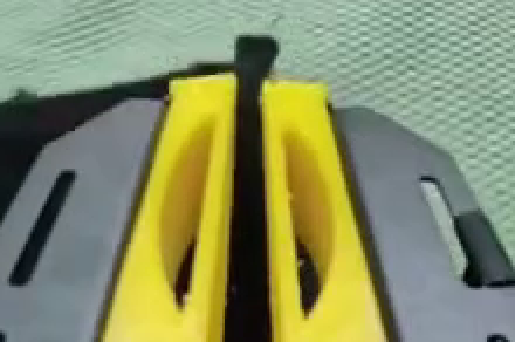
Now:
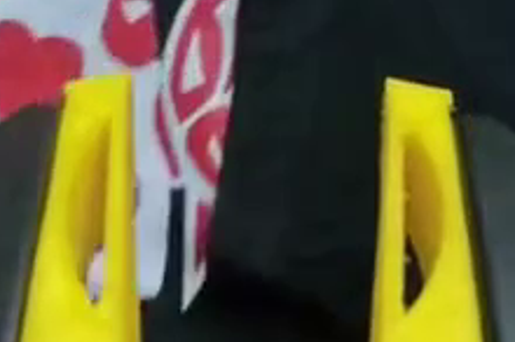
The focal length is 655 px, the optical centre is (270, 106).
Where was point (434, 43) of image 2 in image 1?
out of view
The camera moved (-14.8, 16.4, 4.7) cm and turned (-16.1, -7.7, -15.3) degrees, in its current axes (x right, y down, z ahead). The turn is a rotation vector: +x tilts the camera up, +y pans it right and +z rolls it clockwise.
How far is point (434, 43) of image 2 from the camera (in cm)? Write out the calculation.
Match in image 1: out of view, so can't triangulate
Depth ≈ 22.2 cm
